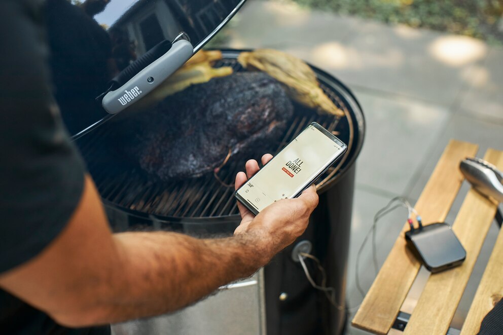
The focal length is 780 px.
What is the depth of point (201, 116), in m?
1.170
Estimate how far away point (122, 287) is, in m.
0.762
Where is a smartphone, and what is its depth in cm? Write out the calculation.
Pixel: (292, 169)
Edges: (243, 204), (334, 136)
Apparent span = √((334 − 243)² + (204 − 136)²) = 114 px
Actual span ≈ 15.0 cm
Distance from the camera = focal length × actual span ÷ apparent span = 780 × 15.0 ÷ 114 = 102.6 cm
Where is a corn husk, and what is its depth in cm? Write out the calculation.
Pixel: (291, 78)
Edges: (241, 52), (343, 113)
Apparent span = √((343 − 241)² + (113 − 52)²) = 119 px
Actual span ≈ 19.0 cm
Distance from the camera = focal length × actual span ÷ apparent span = 780 × 19.0 ÷ 119 = 124.5 cm
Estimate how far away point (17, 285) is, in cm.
72.9
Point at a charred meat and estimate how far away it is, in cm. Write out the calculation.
Pixel: (206, 125)
Edges: (120, 151), (289, 100)
Apparent span = √((289 − 120)² + (151 − 100)²) = 177 px
Actual span ≈ 26.4 cm
Distance from the camera = focal length × actual span ÷ apparent span = 780 × 26.4 ÷ 177 = 116.3 cm
